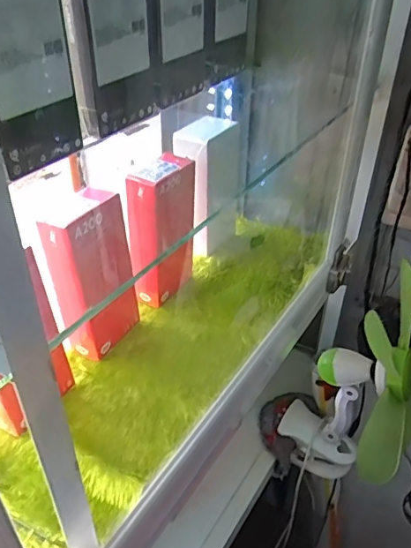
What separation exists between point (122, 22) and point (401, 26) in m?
0.317

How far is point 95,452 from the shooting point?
49.2cm

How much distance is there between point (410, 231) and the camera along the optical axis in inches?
29.83

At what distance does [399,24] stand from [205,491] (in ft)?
2.153

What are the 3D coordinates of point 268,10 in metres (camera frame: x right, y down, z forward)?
(0.093, -0.387, 0.775)

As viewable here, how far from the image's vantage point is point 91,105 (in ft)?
1.693

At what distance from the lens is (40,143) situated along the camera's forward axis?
1.504ft

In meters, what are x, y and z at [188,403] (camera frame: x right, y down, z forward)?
(-0.019, 0.145, 0.551)

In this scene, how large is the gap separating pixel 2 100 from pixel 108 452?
33.5cm

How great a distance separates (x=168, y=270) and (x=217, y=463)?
306mm

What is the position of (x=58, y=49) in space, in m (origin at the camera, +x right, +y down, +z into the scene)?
(-0.127, -0.193, 0.451)

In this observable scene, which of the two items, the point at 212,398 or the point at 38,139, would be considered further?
the point at 212,398

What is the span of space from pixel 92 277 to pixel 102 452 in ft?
0.626

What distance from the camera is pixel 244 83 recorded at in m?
0.765

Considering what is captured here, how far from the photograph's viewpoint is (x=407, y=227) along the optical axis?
0.747 metres

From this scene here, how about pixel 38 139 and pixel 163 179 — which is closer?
pixel 38 139

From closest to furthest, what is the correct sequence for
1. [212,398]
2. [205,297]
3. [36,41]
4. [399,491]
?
[36,41], [212,398], [205,297], [399,491]

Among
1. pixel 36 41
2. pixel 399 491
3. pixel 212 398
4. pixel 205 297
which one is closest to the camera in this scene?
pixel 36 41

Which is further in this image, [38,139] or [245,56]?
[245,56]

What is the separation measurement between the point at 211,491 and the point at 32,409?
20.80 inches

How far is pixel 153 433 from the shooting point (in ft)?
1.702

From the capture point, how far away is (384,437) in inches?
25.16

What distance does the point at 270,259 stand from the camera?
787 millimetres
